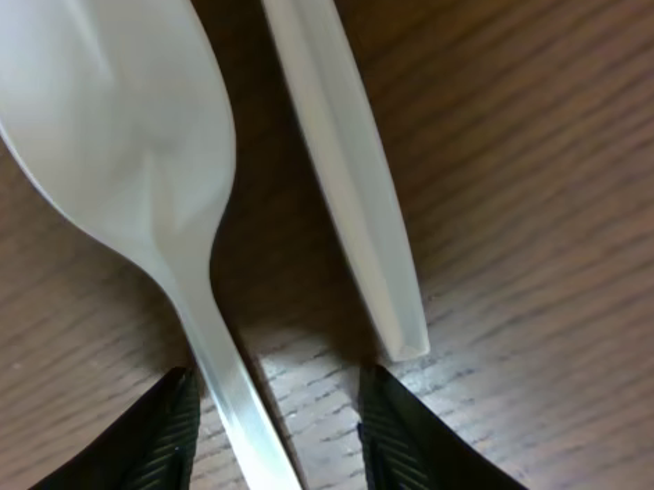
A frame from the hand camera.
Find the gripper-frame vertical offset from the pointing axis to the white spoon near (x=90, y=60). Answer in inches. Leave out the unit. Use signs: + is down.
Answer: -2.6
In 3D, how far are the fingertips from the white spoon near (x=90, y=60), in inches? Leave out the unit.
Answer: 2.9
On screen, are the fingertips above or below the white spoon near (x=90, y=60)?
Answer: below
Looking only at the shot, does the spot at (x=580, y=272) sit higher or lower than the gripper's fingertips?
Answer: higher
